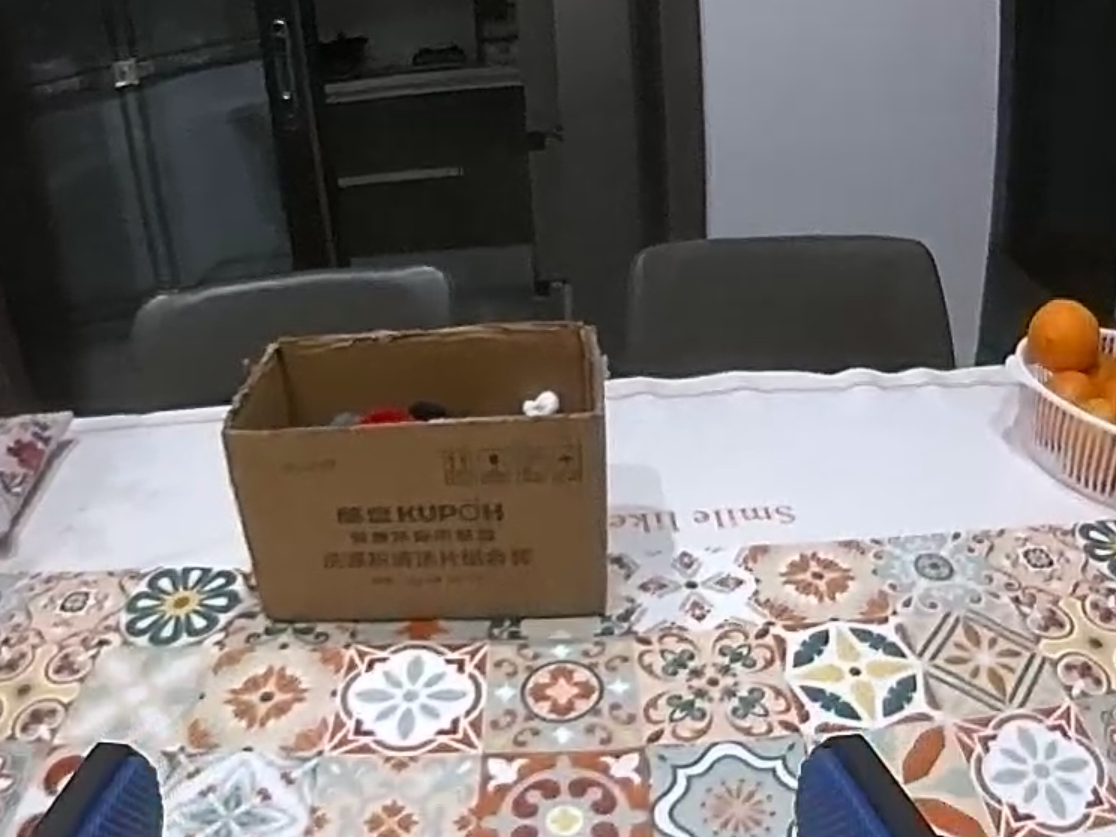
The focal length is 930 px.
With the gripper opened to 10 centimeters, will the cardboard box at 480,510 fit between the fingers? no
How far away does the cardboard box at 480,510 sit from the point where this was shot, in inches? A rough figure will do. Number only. 22
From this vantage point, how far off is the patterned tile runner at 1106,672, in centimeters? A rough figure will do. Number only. 48
